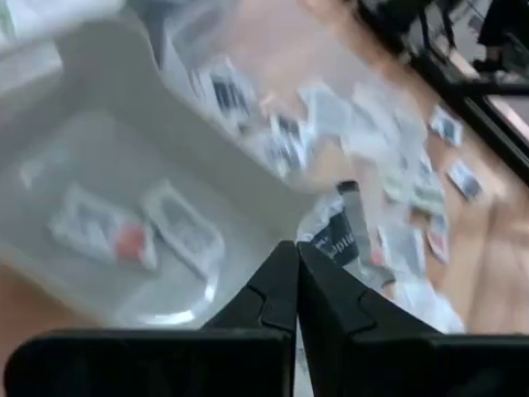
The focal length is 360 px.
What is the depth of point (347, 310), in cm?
6.6
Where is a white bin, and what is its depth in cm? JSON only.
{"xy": [88, 126], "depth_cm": 24.3}
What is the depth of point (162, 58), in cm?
21.3
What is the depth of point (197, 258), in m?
0.24
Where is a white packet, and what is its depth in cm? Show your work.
Location: (103, 231)
Endpoints: (61, 209), (156, 258)
Size in pixels = sqrt((156 - 61)**2 + (258 - 209)**2) = 107 px
Real size ~ 6.2 cm
Depth = focal length * real size / size in pixels = 360 * 6.2 / 107 = 20.9 cm
